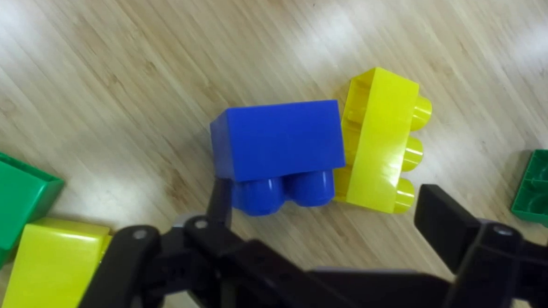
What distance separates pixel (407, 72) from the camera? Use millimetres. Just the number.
277
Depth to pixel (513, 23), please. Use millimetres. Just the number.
313
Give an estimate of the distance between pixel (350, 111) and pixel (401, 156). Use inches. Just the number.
1.9
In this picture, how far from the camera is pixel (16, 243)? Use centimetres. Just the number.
16.8
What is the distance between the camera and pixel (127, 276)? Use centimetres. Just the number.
8.8
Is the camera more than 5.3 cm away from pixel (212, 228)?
yes
